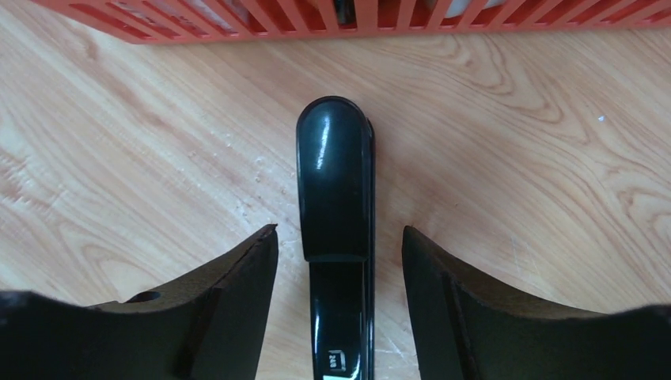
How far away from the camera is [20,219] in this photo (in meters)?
0.196

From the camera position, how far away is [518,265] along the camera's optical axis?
0.592 feet

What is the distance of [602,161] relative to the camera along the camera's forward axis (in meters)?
0.177

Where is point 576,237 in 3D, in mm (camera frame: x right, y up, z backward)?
(124, -23, -178)

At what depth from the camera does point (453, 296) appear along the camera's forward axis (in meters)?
0.082

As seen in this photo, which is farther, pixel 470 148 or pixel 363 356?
pixel 470 148

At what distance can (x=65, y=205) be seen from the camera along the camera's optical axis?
0.195 meters

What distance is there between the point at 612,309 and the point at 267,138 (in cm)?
20.5

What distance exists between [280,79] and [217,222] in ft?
0.284

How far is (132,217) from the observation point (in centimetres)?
19.3

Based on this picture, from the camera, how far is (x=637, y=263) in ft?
0.580

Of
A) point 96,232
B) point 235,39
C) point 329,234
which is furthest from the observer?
point 96,232

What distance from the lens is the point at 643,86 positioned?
6.92 inches

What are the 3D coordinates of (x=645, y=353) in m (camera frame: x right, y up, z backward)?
(0.032, -0.017, -0.035)

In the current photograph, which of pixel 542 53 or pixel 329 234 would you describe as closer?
pixel 329 234

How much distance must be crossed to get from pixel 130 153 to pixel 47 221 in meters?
0.064

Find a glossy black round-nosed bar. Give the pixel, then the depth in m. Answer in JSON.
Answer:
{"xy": [335, 182], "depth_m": 0.130}

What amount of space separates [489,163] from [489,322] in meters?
0.135
